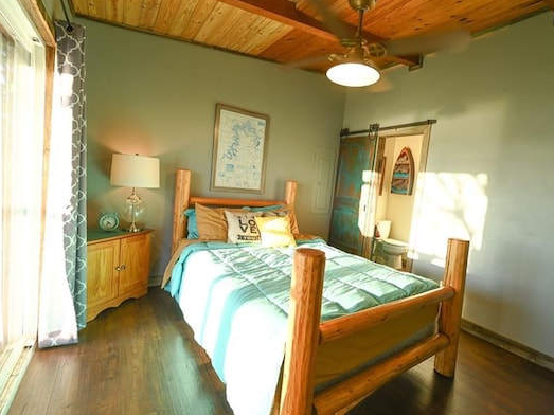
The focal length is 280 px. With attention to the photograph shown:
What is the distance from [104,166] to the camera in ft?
9.52

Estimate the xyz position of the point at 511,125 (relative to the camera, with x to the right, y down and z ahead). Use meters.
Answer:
(2.12, -0.74, 2.36)

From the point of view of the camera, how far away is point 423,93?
10.2 ft

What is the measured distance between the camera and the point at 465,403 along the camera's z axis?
5.63 feet

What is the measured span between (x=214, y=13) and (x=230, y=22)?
189 mm

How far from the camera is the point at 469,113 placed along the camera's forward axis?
266cm

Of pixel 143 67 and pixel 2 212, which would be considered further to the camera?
pixel 143 67

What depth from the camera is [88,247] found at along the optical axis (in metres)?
2.34

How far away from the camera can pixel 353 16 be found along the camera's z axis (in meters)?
2.44

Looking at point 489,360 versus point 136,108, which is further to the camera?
point 136,108

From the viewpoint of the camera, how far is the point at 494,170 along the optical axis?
8.09 feet

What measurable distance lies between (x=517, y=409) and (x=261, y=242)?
226 cm

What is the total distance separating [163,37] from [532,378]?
453 centimetres

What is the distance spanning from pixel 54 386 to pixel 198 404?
86cm

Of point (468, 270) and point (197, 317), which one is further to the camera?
point (468, 270)

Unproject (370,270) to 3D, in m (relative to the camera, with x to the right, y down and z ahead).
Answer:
(0.75, 0.50, 2.17)

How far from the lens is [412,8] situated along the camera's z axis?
2.27 meters

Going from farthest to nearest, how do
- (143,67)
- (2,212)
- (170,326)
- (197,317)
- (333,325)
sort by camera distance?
(143,67) > (170,326) > (197,317) > (2,212) > (333,325)

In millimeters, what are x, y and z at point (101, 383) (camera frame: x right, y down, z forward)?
(-1051, 1060, 1753)

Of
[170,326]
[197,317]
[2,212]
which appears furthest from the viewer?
[170,326]

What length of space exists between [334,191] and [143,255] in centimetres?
277

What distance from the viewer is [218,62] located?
10.8ft

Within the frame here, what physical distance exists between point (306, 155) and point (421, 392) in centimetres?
300
